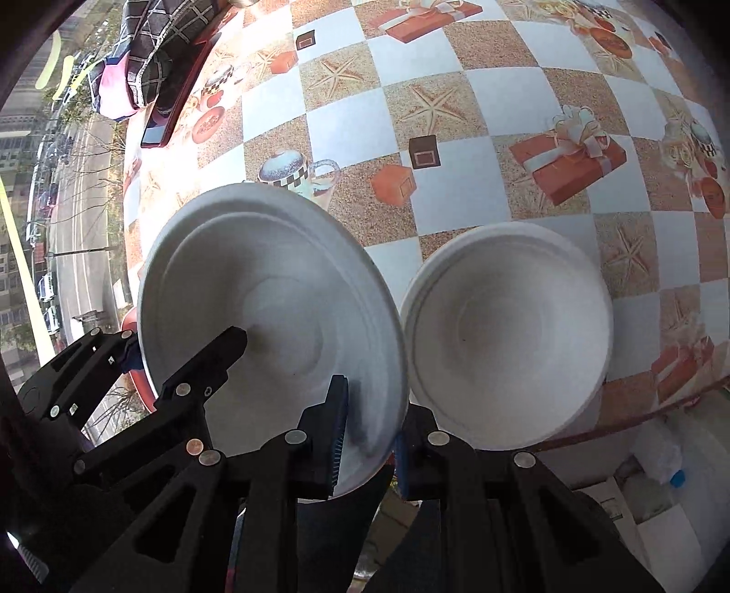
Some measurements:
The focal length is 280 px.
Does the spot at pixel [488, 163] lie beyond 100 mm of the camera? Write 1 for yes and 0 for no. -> 1
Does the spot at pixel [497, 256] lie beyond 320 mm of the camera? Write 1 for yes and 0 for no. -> 0
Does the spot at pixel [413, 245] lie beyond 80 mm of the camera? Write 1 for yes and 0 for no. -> 1
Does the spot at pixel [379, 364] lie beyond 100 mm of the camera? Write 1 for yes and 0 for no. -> 0
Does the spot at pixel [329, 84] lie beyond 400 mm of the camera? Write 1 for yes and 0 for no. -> 0
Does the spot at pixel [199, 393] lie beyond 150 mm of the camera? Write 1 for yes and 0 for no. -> 0
